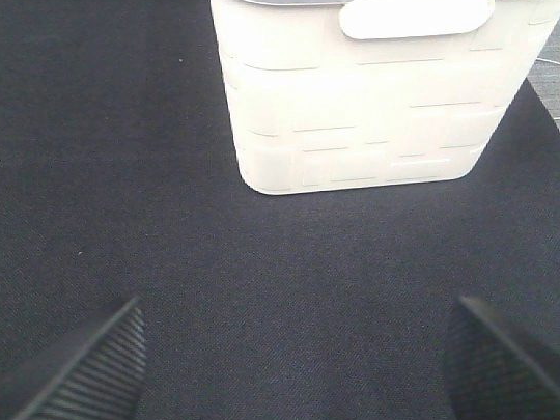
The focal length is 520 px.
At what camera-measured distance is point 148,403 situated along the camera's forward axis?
340mm

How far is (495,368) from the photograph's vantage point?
0.096m

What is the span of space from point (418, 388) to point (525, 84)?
359 millimetres

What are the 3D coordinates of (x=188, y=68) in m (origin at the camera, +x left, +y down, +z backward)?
(0.097, -0.149, -0.549)

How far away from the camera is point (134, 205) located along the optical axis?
1.438 ft

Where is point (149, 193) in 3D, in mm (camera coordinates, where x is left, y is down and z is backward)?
(111, -14, -447)

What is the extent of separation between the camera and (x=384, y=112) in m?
0.368

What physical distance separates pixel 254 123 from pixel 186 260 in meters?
0.120

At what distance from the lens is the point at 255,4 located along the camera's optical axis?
0.944 ft

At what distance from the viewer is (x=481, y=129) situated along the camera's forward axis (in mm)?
396

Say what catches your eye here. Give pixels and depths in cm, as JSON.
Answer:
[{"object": "white bin", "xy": [379, 84], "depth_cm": 34.4}]

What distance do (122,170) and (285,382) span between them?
0.235 meters

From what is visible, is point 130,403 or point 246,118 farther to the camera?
point 246,118

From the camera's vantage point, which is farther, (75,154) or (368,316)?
(75,154)

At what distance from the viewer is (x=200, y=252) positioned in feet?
1.349

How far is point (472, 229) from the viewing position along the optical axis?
1.396 feet

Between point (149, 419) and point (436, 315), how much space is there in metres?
0.208

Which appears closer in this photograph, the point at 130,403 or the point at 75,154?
the point at 130,403
